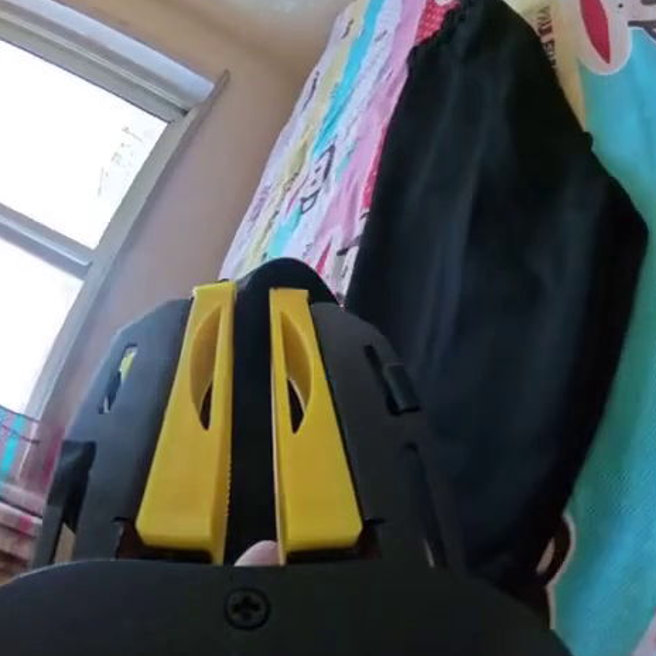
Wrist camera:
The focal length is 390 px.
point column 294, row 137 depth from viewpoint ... 38 inches
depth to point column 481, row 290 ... 11 inches
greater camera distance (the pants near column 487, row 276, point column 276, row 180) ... point column 276, row 180
